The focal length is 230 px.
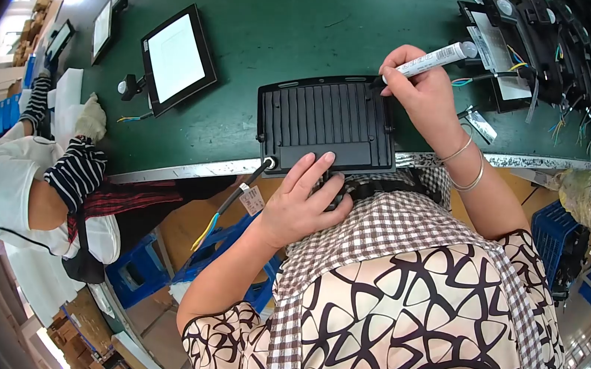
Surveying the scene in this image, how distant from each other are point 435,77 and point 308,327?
0.831ft

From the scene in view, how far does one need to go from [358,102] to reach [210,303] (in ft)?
1.148

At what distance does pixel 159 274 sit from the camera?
1399 millimetres

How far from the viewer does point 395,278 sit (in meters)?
0.155

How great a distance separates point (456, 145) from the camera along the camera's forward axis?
0.197 m

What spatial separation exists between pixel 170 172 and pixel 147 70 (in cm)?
19.9

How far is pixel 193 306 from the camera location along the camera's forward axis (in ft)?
0.952

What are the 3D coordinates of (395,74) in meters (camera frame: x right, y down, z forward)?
(0.097, -0.109, 0.190)

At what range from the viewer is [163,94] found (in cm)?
31.9

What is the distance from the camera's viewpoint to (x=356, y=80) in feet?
0.912

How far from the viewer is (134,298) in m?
1.155

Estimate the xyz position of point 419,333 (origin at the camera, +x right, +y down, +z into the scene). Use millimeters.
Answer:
(94, 114, 127)

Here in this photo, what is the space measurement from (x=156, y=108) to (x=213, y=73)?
4.65 inches

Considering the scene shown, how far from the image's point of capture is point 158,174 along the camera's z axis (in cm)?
38.9

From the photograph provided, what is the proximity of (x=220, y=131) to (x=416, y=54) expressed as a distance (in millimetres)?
300

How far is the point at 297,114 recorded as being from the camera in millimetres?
292

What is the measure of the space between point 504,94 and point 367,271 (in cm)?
32.7

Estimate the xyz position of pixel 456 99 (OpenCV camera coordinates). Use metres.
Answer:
(0.242, -0.132, 0.264)
